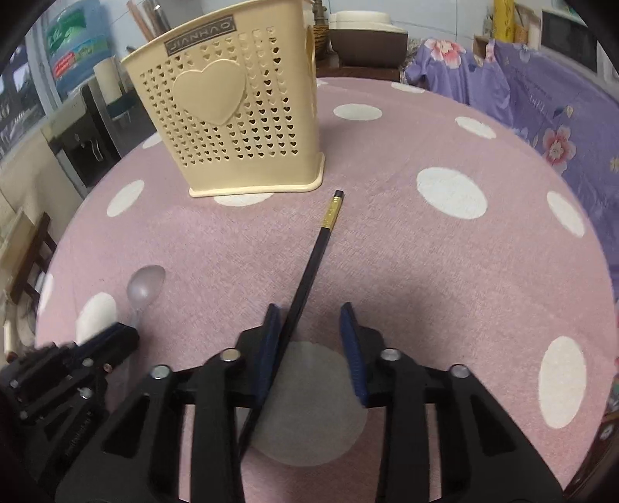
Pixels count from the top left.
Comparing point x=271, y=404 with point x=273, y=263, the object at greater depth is point x=273, y=263.
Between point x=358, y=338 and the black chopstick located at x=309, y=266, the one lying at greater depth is the black chopstick located at x=309, y=266.
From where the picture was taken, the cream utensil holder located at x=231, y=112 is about 13.9 centimeters away.
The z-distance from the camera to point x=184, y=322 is 13.6 centimeters.
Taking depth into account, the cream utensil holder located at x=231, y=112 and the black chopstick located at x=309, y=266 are 11.9 centimeters apart.
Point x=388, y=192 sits 18.5 centimeters from the camera.
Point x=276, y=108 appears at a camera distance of 14.2 centimeters.
